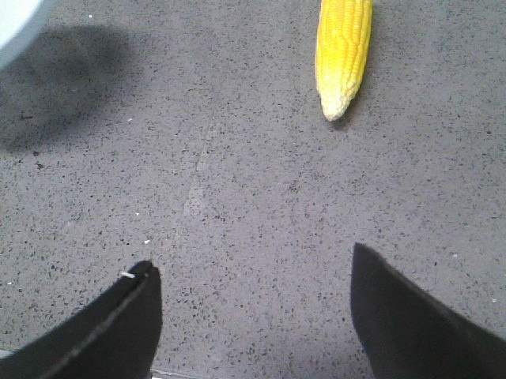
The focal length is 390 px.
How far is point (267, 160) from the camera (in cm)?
33.1
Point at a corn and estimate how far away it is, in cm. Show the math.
Location: (345, 19)
Edge pixels: (315, 56), (365, 62)
Size in pixels = √((365 - 315)² + (62 - 56)²) = 50 px
Physical size ≈ 4.4 cm
Distance from the camera = focal length × physical size / size in pixels = 390 × 4.4 / 50 = 34.3 cm
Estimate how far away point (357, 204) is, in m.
0.299
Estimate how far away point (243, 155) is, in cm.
33.7
